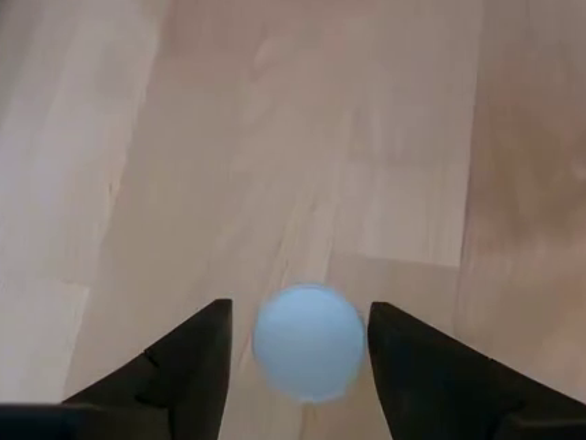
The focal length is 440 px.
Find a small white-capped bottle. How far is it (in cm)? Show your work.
Location: (310, 342)
Endpoints: (252, 333), (364, 352)
Apparent size = sqrt((364 - 252)**2 + (352 - 333)**2) = 114 px
Actual size ~ 2.6 cm
Distance = focal length * actual size / apparent size = 440 * 2.6 / 114 = 10.0 cm
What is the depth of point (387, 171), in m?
0.175
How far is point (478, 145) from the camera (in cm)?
17.1
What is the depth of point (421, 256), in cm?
16.4
